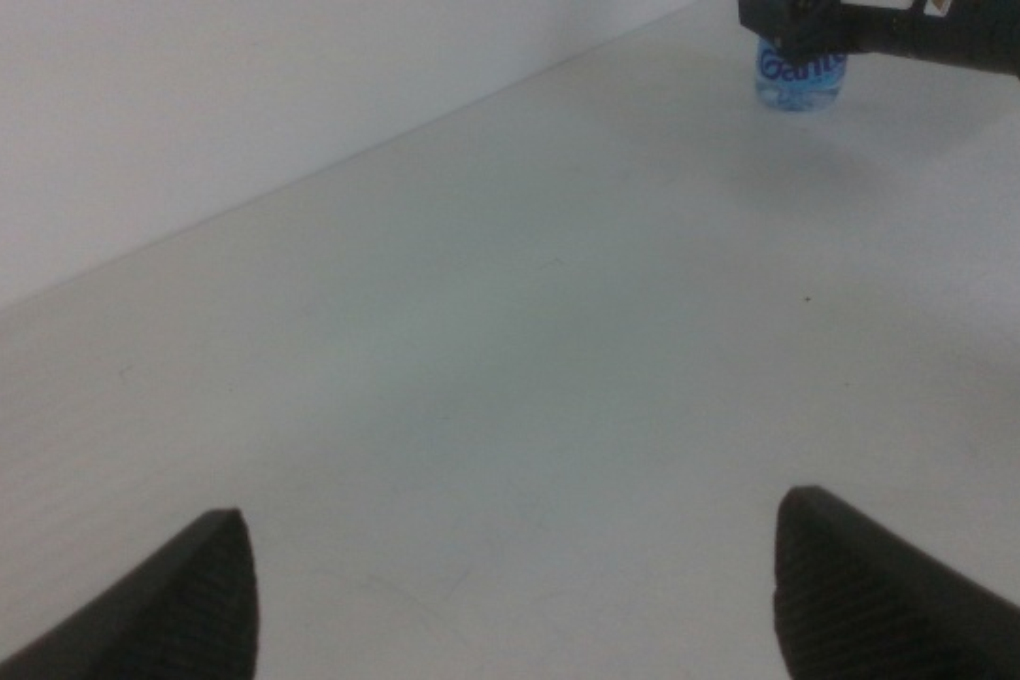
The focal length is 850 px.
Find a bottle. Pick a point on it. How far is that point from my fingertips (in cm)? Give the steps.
Where the fingertips would meet: at (525, 562), depth ≈ 11.9 cm
Bottle: at (796, 87), depth ≈ 63.2 cm
Ahead = object depth - fingertip depth = 63.2 - 11.9 = 51.3 cm
Right of the fingertips ≈ 21.6 cm
Down from the fingertips ≈ -21.6 cm
Total distance = √(ahead² + right² + down²) = √(51.3² + 21.6² + (-21.6)²) = 59.7 cm
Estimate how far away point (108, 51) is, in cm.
53.3
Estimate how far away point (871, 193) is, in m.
0.571
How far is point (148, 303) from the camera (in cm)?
59.7
